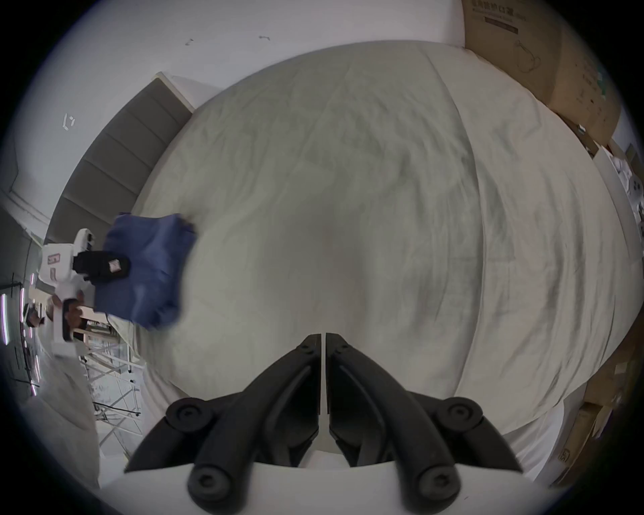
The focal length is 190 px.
Depth reading at pixel <221, 334>?
[A] 11.2 centimeters [B] 19.0 centimeters
=> [B] 19.0 centimeters
Where along the depth axis is pixel <352, 339>, counting from the camera?
[A] 8.0 centimeters [B] 4.2 centimeters [C] 15.1 centimeters [D] 28.7 centimeters
=> [C] 15.1 centimeters
need distance pixel <330, 135> to pixel <352, 339>
[A] 25.8 centimeters [B] 14.8 centimeters [C] 8.5 centimeters [D] 4.8 centimeters
=> [A] 25.8 centimeters
How far is pixel <245, 211> from where the picture was taken?
[A] 6.4 centimeters [B] 44.4 centimeters [C] 23.3 centimeters [D] 12.2 centimeters
=> [C] 23.3 centimeters
